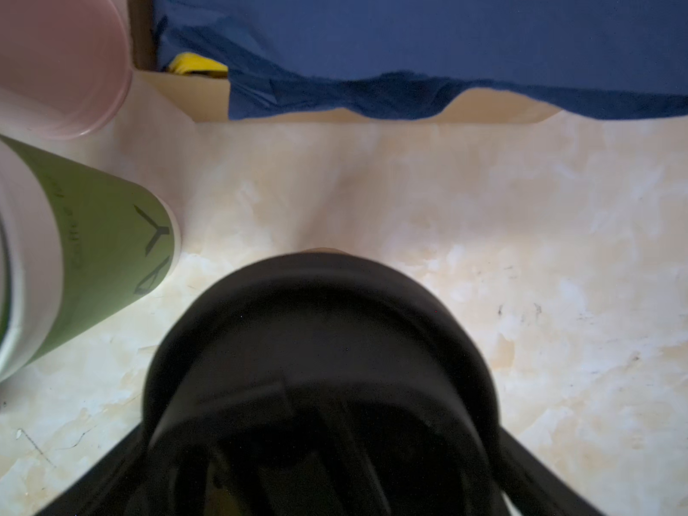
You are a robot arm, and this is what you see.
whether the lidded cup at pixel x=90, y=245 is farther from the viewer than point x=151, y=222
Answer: no
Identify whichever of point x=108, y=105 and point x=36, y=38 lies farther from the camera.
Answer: point x=108, y=105
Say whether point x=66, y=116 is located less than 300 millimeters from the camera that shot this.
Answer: yes
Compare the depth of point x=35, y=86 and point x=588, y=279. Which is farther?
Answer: point x=588, y=279
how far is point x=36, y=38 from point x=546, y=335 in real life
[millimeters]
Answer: 302 millimeters
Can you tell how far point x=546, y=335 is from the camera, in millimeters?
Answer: 194 millimeters
